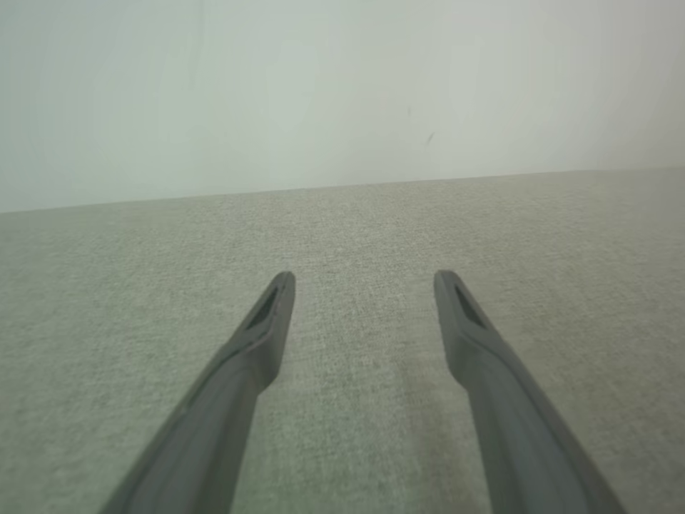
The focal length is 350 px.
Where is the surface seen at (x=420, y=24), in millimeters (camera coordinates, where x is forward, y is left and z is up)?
(416, -94, 280)

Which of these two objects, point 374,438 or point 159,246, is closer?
point 374,438

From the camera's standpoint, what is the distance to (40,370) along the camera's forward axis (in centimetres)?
13.4

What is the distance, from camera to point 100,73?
387 millimetres

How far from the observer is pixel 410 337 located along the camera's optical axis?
14.2 centimetres

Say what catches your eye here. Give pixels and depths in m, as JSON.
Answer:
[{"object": "white wall", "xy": [361, 86], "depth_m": 0.439}]

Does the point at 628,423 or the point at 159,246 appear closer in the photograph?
the point at 628,423

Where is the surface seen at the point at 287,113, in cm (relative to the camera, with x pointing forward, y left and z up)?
(44.1, 6.8, 17.8)

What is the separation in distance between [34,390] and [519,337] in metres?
0.19

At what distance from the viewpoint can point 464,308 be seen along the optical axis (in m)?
0.09

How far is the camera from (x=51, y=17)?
1.165ft

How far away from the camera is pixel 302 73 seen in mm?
422

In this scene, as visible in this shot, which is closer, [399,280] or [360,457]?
[360,457]

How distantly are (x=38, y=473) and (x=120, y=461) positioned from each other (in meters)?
0.03

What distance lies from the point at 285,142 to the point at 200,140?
0.10m

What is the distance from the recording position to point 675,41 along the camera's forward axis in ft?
1.54

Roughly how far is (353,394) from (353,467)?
0.03 m

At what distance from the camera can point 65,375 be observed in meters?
0.13
